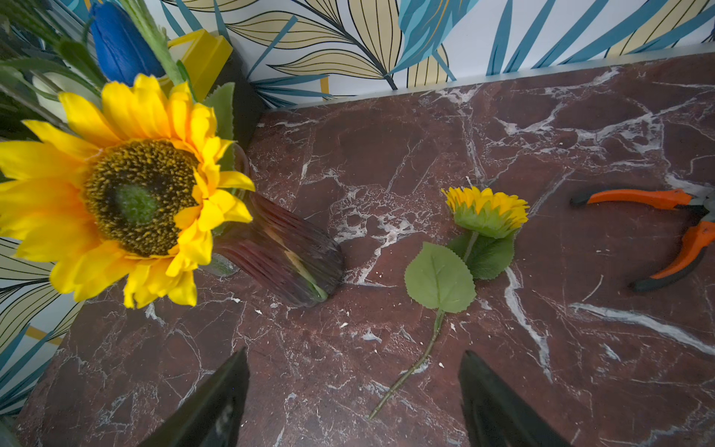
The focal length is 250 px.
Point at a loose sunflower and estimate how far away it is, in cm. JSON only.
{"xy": [485, 211], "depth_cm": 27.6}
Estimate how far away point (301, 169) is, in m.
0.488
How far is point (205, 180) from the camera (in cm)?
11.9
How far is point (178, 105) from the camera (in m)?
0.111
